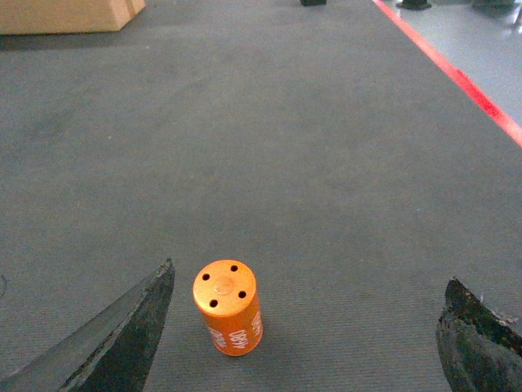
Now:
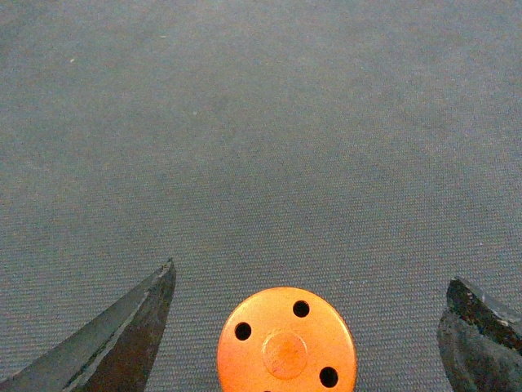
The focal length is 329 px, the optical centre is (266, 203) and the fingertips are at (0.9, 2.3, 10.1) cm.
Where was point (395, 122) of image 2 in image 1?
[322, 186]
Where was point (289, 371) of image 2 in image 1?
[226, 291]
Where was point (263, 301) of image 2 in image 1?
[216, 265]
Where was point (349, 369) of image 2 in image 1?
[252, 292]
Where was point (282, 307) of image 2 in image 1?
[225, 268]
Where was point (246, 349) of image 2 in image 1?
[206, 283]
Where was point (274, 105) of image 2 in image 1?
[245, 173]
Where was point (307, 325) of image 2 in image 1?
[236, 274]
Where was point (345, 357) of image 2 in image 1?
[251, 287]
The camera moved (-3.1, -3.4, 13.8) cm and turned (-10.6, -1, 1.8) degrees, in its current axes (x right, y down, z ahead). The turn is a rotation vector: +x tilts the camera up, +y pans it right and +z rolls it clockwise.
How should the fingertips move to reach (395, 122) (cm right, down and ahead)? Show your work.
Same point in image 1: (322, 186)
Lens distortion: small
Without the rotation = (322, 186) rotated by (10.6, 1, -1.8) degrees = (328, 122)
Parallax in x = 328 - 395 = -67 px
Pixels from centre = 328 - 266 = 62 px
Depth = (focal length * move right - pixels from centre * move ahead) / parallax = (329 * (-3.1) - 62 * 13.8) / (-67) = (-1019.9 - 855.6) / (-67) = -1875.5 / (-67) = 28.0 cm
Right of the camera = (x - centre x) * depth / focal length = (395 - 266) * 28.0 / 329 = 11.0 cm
Down from the camera = (y - centre y) * depth / focal length = (122 - 203) * 28.0 / 329 = -6.9 cm
From the fingertips = (right, down, depth) - fingertips = (11.0, -6.9, 28.0) - (0.9, 2.3, 10.1) = (10.1, -9.2, 17.9) cm
Would closing now pinch that exact spot? no
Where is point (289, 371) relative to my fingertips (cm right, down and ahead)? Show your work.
Same point in image 1: (226, 291)
Lens distortion: small
Without the rotation = (226, 291) rotated by (10.6, 1, -1.8) degrees = (235, 229)
Parallax in y = 229 - 371 = -142 px
Pixels from centre = 229 - 203 = 26 px
Depth = (focal length * move down - pixels from centre * move ahead) / parallax = (329 * (-3.4) - 26 * 13.8) / (-142) = (-1118.6 - 358.8) / (-142) = -1477.4 / (-142) = 10.4 cm
Right of the camera = (x - centre x) * depth / focal length = (289 - 266) * 10.4 / 329 = 0.7 cm
Down from the camera = (y - centre y) * depth / focal length = (371 - 203) * 10.4 / 329 = 5.3 cm
From the fingertips = (right, down, depth) - fingertips = (0.7, 5.3, 10.4) - (0.9, 2.3, 10.1) = (-0.2, 3.0, 0.3) cm
Would closing now pinch that exact spot? no
